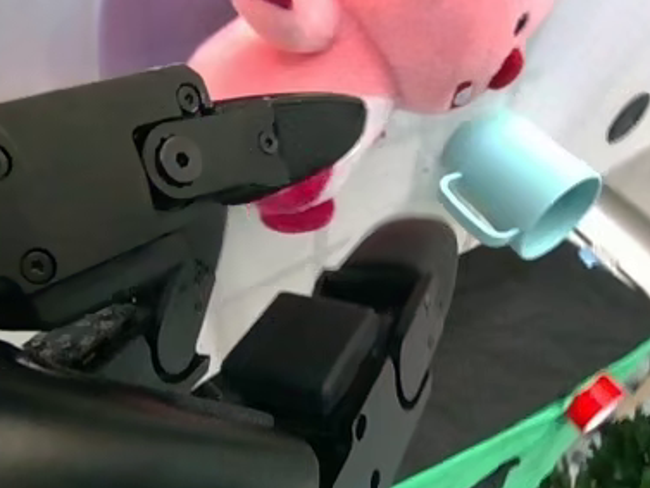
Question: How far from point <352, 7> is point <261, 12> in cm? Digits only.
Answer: 4.3

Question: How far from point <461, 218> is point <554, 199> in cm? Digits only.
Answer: 7.0

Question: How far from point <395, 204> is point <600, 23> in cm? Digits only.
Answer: 21.3

